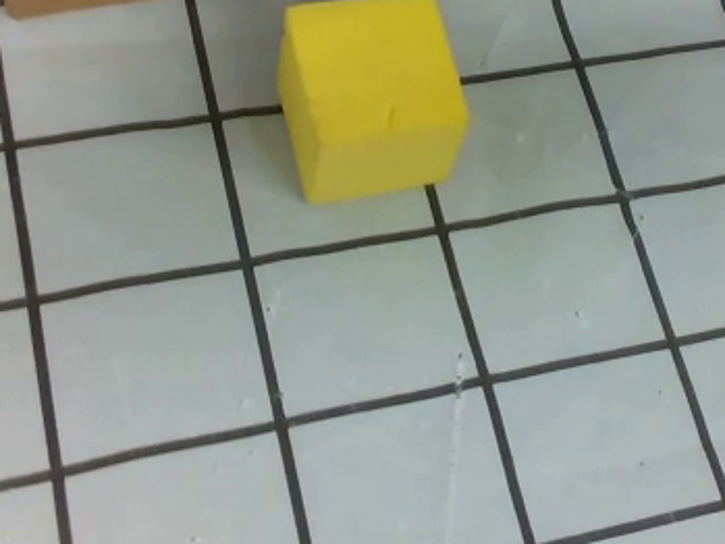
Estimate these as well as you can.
measured depth of the spot at (559, 412) (mm): 306
depth reading for the spot at (219, 532) (mm): 287
the spot at (443, 140) to the spot at (246, 422) straight line (mm): 82
true distance the spot at (219, 532) to the spot at (559, 368) (mm): 91
the spot at (133, 453) depth (mm): 293
